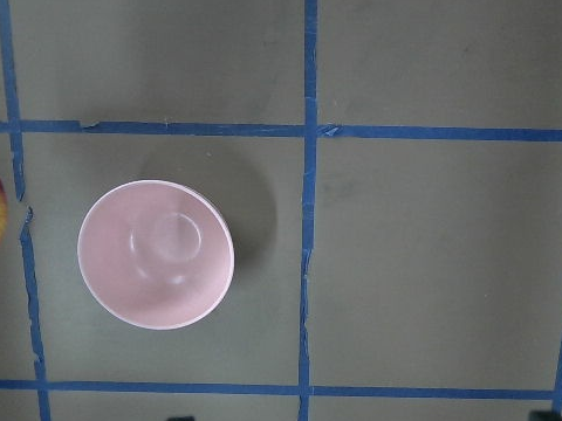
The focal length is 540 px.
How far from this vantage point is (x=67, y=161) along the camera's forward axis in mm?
466

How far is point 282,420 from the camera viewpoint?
0.501 m

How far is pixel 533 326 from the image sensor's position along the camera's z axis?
466mm

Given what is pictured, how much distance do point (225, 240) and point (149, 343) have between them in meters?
0.132

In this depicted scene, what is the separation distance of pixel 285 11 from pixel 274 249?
193mm

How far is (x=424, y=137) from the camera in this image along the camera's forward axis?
440 mm

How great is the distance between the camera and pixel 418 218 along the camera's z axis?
45.4 cm

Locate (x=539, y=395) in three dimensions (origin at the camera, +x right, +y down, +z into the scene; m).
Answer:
(0.237, 0.171, 0.479)

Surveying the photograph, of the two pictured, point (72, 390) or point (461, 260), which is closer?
point (461, 260)

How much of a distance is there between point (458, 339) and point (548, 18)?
0.277 m

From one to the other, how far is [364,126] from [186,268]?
19.3 centimetres

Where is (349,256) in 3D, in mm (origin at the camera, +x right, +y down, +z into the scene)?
(59, 40, 465)

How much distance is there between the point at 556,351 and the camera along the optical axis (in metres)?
0.469

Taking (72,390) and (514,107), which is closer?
(514,107)

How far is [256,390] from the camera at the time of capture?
496 mm

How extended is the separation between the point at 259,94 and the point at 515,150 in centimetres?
21.4

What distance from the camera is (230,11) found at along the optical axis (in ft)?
1.418

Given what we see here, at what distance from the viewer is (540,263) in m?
0.454

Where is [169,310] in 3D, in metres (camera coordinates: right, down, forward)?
(-0.091, 0.082, 0.447)

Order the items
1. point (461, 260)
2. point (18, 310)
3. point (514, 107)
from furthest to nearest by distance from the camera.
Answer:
1. point (18, 310)
2. point (461, 260)
3. point (514, 107)

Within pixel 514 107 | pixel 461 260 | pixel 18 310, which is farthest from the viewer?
pixel 18 310

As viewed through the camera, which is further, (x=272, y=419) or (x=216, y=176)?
(x=272, y=419)

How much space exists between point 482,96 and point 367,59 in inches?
3.86
